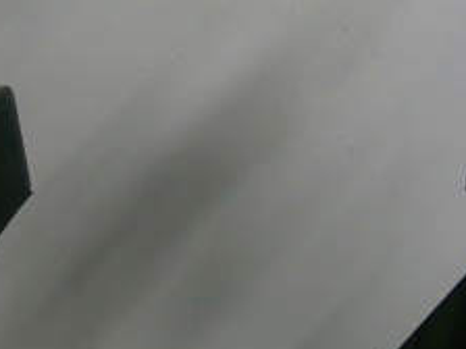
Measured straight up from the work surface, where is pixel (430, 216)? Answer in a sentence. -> It's 0.0 centimeters up.
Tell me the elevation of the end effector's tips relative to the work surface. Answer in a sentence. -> I'd estimate 3.1 centimeters.
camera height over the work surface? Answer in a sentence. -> The camera is at 13.5 centimeters.
